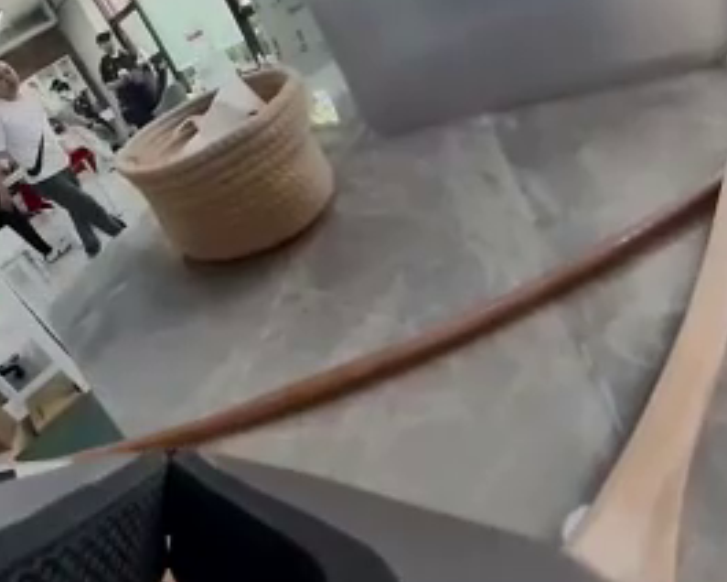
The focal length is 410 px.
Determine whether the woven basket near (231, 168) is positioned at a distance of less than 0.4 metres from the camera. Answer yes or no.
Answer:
yes
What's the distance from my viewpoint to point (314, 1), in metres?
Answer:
0.288 metres
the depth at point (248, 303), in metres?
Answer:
0.253 metres
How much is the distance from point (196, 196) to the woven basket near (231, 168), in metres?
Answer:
0.029 metres
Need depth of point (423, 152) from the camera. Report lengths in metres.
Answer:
0.333 metres
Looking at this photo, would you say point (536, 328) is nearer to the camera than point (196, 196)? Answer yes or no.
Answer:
yes
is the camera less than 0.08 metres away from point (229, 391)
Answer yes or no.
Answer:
no
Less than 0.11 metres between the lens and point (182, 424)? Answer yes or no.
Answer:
no
